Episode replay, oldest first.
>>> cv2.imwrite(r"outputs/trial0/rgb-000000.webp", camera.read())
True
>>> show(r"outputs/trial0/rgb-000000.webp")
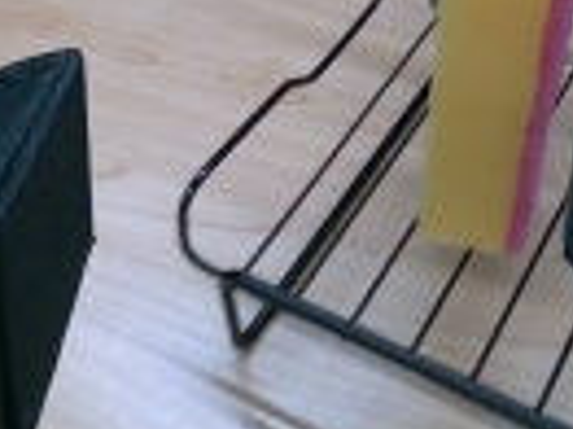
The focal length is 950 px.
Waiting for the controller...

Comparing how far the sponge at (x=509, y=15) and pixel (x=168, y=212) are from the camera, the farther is pixel (x=168, y=212).
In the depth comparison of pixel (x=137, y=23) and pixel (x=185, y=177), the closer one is pixel (x=185, y=177).
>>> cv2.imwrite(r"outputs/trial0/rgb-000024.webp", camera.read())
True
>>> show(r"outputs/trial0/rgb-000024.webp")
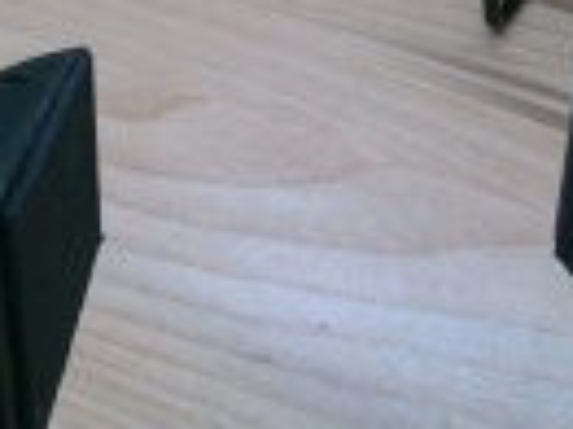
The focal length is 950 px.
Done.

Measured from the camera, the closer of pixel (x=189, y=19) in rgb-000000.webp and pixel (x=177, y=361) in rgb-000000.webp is pixel (x=177, y=361) in rgb-000000.webp.
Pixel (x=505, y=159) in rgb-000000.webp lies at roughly 24.6 centimeters from the camera.
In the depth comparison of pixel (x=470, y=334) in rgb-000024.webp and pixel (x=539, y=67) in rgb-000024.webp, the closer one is pixel (x=470, y=334) in rgb-000024.webp.
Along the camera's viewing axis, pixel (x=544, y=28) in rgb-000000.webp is 21.3 centimeters out.
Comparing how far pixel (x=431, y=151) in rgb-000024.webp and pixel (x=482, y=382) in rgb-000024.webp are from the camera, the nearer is pixel (x=482, y=382) in rgb-000024.webp.
